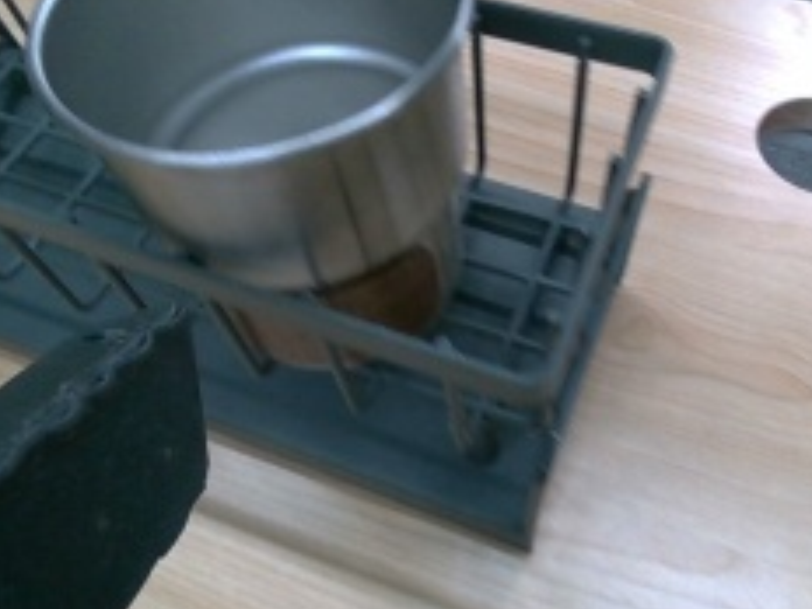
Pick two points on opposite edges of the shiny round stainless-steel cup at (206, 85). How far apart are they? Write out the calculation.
True span ≈ 7.7 cm
Endpoints: (32, 81), (459, 91)
Span in the image = √((459 - 32)² + (91 - 81)²) = 427 px
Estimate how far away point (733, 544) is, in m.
0.211
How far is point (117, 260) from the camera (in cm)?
15.2
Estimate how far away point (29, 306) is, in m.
0.235
